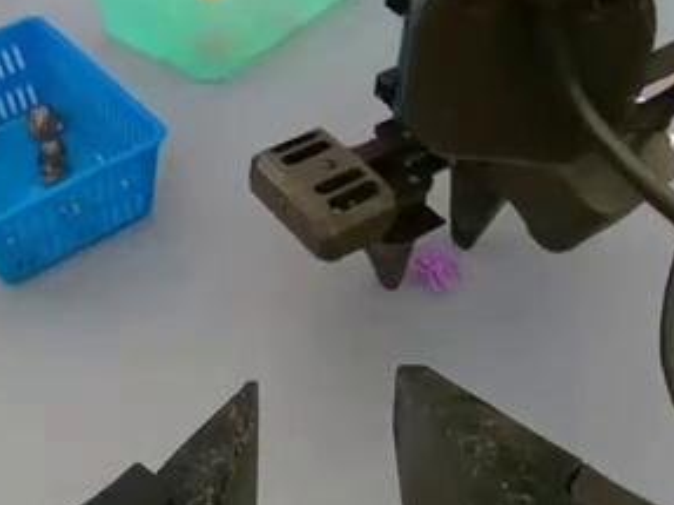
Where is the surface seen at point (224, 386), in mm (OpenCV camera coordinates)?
(-52, 61, 340)

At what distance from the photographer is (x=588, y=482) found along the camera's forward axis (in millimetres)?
72

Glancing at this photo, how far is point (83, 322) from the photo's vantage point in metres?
0.358

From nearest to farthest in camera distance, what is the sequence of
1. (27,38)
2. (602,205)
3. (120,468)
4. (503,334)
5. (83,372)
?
(602,205) → (120,468) → (83,372) → (503,334) → (27,38)

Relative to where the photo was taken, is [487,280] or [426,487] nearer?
[426,487]

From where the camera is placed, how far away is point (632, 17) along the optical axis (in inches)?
7.58

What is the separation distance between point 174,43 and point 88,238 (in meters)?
0.162

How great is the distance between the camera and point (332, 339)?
0.360 m

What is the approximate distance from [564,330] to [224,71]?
0.267 metres

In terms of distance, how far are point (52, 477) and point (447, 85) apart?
0.738 feet

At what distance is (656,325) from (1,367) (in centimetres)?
30.8

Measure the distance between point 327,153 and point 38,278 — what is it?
0.177 metres

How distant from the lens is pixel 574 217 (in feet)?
0.931

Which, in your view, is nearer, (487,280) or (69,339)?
(69,339)

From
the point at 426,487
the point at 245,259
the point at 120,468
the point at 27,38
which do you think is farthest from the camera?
the point at 27,38

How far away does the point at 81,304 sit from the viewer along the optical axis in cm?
36.6

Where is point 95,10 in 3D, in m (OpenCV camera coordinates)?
(-0.181, -0.180, 0.551)

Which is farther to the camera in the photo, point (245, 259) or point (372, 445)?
point (245, 259)

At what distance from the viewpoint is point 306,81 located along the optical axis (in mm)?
497

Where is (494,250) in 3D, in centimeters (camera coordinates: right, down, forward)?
(7.9, -0.1, 40.2)

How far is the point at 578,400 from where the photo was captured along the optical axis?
34.5 centimetres

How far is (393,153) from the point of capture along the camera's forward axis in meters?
0.307

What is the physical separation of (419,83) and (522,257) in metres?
0.212
